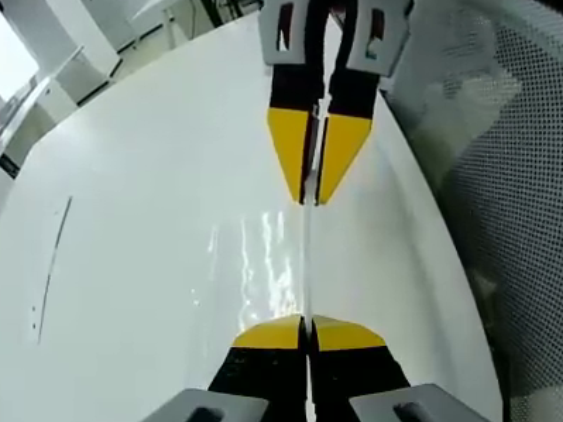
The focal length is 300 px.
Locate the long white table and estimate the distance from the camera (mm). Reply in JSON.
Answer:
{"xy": [140, 261], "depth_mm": 335}

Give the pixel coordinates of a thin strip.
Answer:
(48, 261)

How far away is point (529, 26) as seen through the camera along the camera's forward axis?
0.414ft

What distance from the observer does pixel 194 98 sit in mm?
491

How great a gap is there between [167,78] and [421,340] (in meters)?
0.68

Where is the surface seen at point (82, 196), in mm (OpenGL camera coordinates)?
(-383, 16, -481)

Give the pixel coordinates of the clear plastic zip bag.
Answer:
[308, 261]

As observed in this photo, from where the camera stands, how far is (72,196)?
50.0 cm

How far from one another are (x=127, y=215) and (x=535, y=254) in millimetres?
468

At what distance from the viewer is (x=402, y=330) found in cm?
20.0

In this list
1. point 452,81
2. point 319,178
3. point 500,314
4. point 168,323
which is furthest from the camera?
point 168,323

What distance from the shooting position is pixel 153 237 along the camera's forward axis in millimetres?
347

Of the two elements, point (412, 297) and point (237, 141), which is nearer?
point (412, 297)

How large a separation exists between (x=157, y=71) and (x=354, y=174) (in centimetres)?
63.3

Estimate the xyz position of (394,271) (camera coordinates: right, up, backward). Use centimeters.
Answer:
(9.0, -5.0, -22.6)

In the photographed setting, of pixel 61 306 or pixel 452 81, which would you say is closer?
pixel 452 81

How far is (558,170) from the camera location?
0.14 metres

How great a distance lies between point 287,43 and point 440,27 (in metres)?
0.19

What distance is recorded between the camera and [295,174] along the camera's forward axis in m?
0.15

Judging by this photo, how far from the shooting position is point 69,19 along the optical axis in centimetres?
255.7
